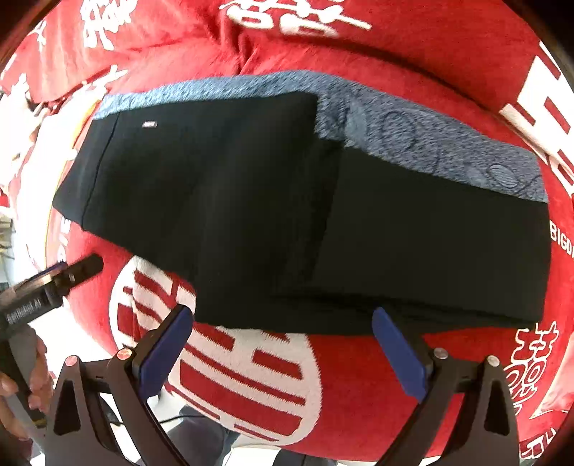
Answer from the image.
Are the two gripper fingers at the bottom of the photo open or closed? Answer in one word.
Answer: Open
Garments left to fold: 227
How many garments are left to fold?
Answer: There are 227 garments left to fold.
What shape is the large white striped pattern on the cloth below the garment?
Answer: It is a rounded shape filled with stripes.
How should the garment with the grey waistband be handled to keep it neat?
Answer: Pick it up gently by its edges and smooth out the creases before folding it.
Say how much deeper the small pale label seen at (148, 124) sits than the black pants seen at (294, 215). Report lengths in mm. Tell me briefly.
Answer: Depth difference is 36 millimetres.
